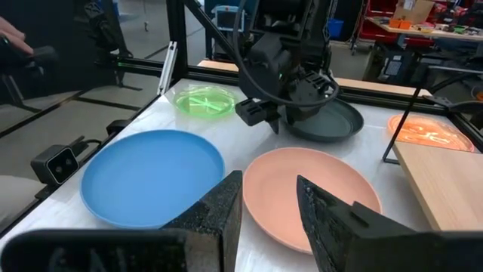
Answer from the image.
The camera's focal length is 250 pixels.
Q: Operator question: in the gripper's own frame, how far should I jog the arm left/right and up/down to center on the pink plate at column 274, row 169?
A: 40 millimetres to the right / 129 millimetres down
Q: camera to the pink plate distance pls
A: 388 millimetres
